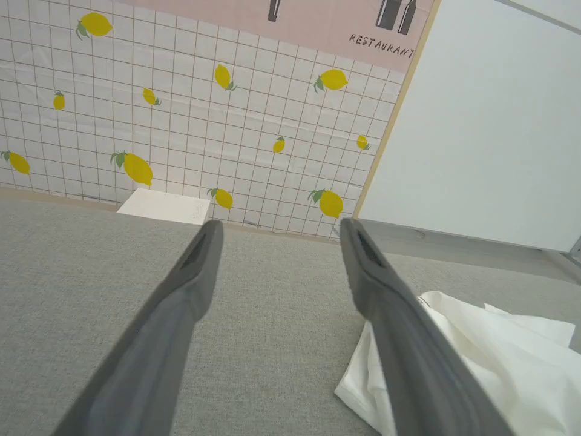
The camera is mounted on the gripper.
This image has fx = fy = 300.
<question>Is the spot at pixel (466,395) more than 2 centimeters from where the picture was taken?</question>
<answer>Yes.</answer>
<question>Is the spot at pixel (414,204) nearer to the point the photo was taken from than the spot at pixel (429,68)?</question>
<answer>No.</answer>
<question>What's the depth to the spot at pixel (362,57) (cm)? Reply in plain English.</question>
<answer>The spot at pixel (362,57) sits about 74.4 centimeters away.</answer>
